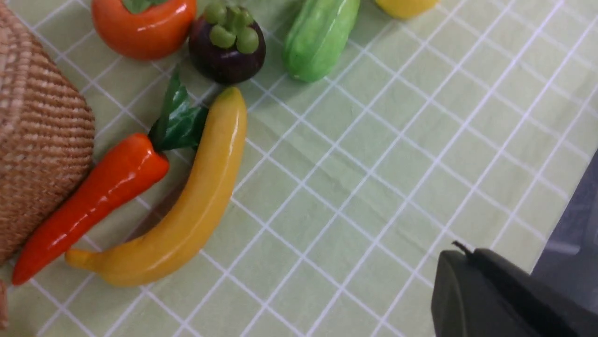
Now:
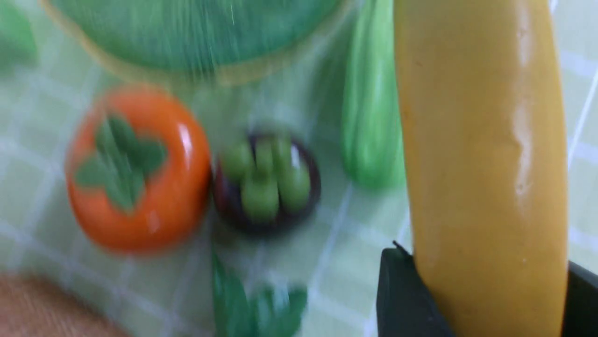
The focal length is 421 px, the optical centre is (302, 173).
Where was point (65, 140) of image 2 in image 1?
out of view
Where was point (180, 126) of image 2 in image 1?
out of view
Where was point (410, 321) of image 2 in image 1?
on the gripper
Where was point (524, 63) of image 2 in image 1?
out of view
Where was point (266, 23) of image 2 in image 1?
out of view
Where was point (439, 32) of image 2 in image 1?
out of view
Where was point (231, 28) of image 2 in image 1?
out of view
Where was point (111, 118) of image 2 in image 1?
out of view
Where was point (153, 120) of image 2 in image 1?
out of view
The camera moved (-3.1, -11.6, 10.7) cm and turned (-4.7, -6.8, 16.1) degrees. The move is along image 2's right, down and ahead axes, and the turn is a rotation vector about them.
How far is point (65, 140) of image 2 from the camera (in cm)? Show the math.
Match in image 1: out of view, so can't triangulate
Depth ~ 29.2 cm
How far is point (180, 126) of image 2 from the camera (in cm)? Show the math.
Match in image 1: out of view, so can't triangulate
Depth ~ 23.3 cm
